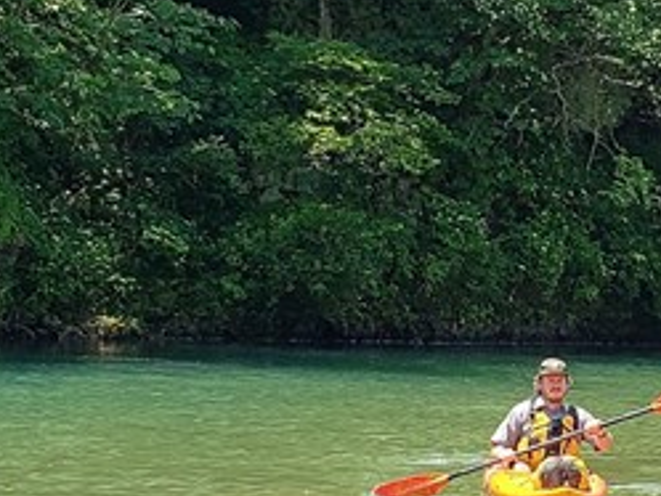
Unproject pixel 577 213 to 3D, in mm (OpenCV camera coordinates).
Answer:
(4199, -595, 33058)

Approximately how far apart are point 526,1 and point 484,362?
6328 millimetres

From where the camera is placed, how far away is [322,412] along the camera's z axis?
19.7 meters

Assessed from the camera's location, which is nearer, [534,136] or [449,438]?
[449,438]

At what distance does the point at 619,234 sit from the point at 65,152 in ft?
31.3

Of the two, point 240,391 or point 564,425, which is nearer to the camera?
point 564,425

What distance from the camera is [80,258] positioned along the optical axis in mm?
28739

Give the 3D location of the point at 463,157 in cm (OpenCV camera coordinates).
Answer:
(220, -150, 3238)

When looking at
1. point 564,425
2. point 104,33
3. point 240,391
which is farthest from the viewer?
point 104,33

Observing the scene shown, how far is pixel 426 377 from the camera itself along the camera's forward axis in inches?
974

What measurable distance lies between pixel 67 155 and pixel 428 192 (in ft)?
18.8

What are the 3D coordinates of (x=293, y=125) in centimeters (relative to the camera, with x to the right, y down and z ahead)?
(-56, -187, 3012)

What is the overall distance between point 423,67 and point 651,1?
12.4ft

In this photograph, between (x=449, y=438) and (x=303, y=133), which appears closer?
(x=449, y=438)

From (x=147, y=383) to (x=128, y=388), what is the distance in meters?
0.77

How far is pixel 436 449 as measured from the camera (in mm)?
16779

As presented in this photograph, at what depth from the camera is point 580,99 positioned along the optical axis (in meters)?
33.1

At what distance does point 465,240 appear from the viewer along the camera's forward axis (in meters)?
31.2

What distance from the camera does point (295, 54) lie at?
3065 centimetres

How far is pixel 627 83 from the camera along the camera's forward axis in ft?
107

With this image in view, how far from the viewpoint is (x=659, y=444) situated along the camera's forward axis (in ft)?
58.5

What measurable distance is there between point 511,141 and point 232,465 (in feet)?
60.8

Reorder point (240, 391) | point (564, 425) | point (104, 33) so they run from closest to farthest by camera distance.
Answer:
point (564, 425) < point (240, 391) < point (104, 33)
